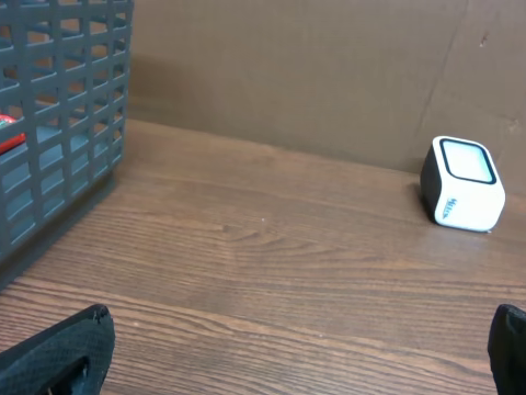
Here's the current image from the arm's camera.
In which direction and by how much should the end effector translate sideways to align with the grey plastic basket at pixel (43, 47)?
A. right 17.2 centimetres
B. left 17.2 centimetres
B.
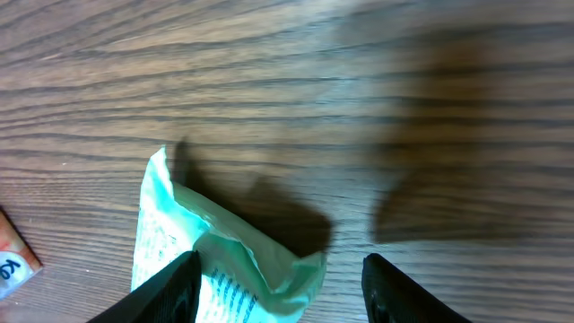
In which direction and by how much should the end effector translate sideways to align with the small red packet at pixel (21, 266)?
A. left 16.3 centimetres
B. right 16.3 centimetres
A.
